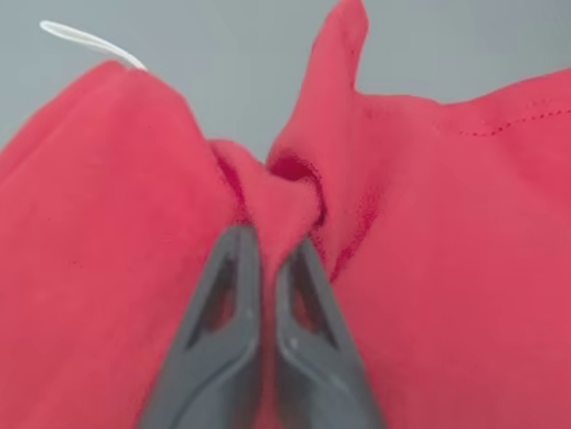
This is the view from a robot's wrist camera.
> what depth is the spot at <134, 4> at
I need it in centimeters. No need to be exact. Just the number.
47
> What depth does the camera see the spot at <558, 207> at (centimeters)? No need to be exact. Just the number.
13
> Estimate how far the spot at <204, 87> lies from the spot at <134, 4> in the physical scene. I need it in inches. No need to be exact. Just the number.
3
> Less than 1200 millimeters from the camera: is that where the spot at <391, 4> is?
yes
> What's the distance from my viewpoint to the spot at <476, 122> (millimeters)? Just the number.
139
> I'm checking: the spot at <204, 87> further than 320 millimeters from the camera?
yes
